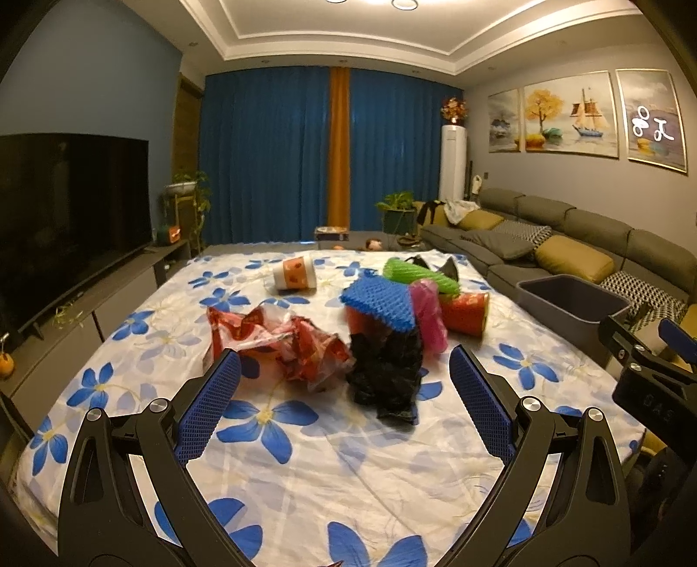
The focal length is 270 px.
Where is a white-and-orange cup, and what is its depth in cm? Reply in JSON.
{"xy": [294, 272], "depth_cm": 49.8}
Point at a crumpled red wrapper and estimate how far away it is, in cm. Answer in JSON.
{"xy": [279, 344], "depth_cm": 28.0}
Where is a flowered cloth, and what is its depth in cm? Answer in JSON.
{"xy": [304, 457], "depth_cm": 19.3}
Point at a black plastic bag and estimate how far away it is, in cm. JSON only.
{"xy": [387, 374], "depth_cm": 26.0}
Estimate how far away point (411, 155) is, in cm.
321.4
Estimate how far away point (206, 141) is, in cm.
277.1
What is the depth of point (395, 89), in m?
2.876
